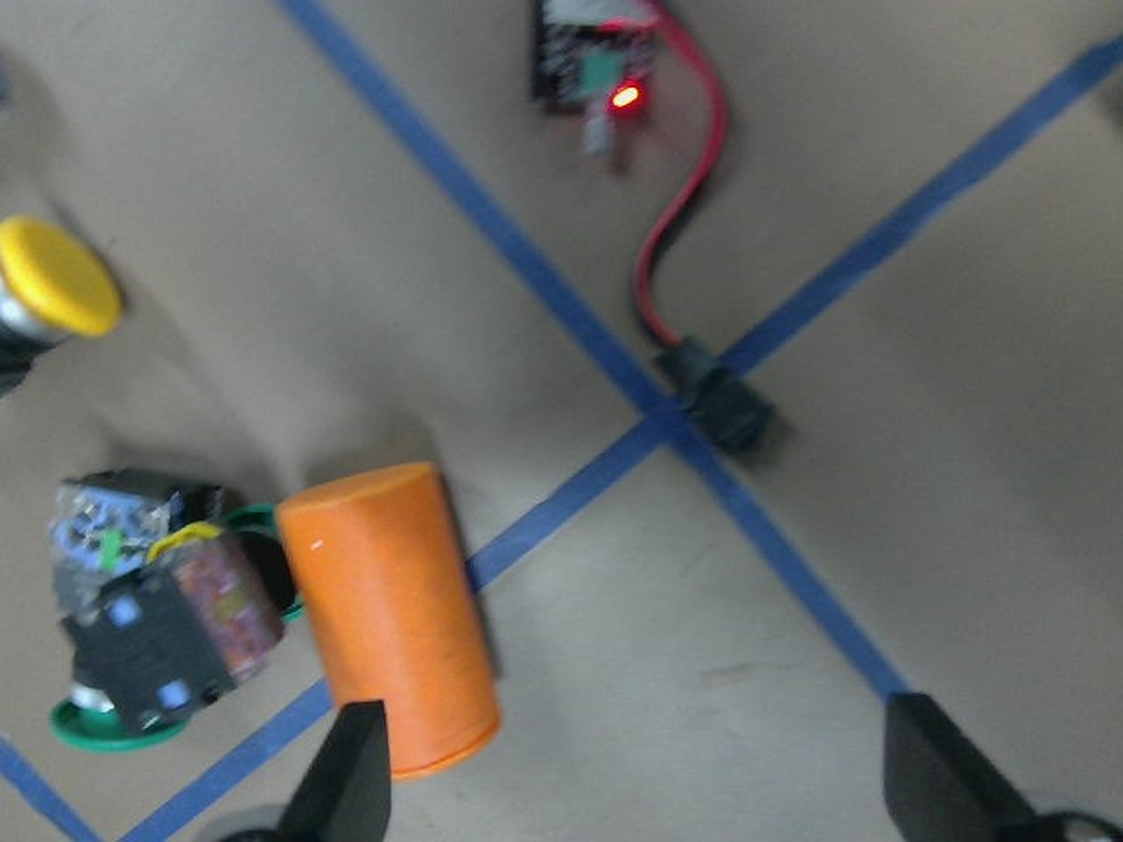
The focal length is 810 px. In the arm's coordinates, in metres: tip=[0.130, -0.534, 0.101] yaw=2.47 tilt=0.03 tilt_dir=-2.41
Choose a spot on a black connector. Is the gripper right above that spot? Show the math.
Black connector: pixel (730, 413)
Going straight down, the gripper lands at: (606, 578)
Gap right in the picture ~ 0.037 m
Gap up in the picture ~ 0.053 m
Picture right, in the arm's axes = (cos(yaw), sin(yaw)) = (cos(2.47), sin(2.47)) = (-0.783, 0.622)
Picture up, in the arm's axes = (-sin(yaw), cos(yaw)) = (-0.622, -0.783)
Move = gap right * picture right + gap up * picture up = 0.037 * (-0.783, 0.622) + 0.053 * (-0.622, -0.783) = (-0.062, -0.018) m
New position = tip + move = (0.130, -0.534) + (-0.062, -0.018) = (0.068, -0.552) m
Distance to move = sqrt((-0.062)**2 + (-0.018)**2) = 0.065 m
Lined up (within 0.02 m)? 0.065 >= 0.02, so no
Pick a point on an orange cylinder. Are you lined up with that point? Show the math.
Orange cylinder: pixel (372, 548)
Going straight down, the gripper lands at: (606, 578)
Gap right in the picture ~ -0.065 m
Gap up in the picture ~ 0.020 m
Picture right, in the arm's axes = (cos(yaw), sin(yaw)) = (cos(2.47), sin(2.47)) = (-0.783, 0.622)
Picture up, in the arm's axes = (-sin(yaw), cos(yaw)) = (-0.622, -0.783)
Move = gap right * picture right + gap up * picture up = -0.065 * (-0.783, 0.622) + 0.020 * (-0.622, -0.783) = (0.038, -0.056) m
New position = tip + move = (0.130, -0.534) + (0.038, -0.056) = (0.168, -0.590) m
Distance to move = sqrt(0.038**2 + (-0.056)**2) = 0.068 m
Lined up (within 0.02 m)? 0.068 >= 0.02, so no
